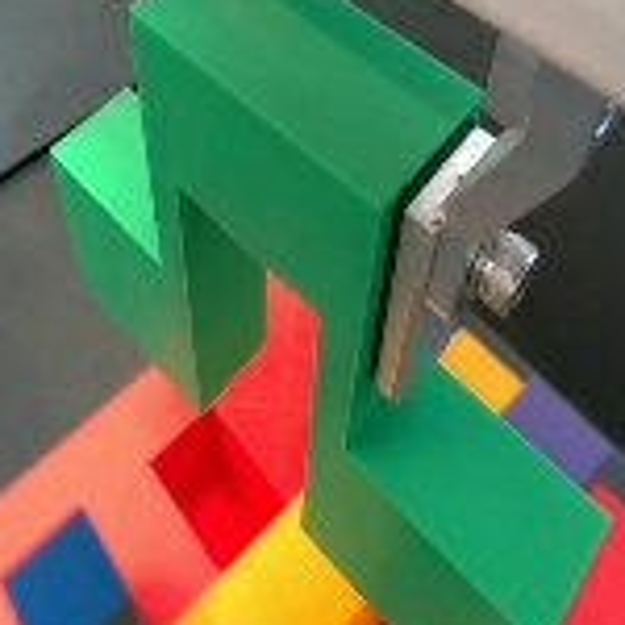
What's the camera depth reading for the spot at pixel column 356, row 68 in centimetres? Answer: 12.2
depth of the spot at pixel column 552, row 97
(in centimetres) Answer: 8.9
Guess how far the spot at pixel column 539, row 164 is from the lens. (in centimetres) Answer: 9.5
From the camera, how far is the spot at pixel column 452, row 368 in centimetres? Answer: 26.0
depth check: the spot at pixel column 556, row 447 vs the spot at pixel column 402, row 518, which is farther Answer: spot at pixel column 556, row 447
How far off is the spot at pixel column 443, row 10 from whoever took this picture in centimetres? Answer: 39.6
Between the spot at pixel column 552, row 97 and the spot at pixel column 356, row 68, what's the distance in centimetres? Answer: 4.2
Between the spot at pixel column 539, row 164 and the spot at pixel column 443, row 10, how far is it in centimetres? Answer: 32.6
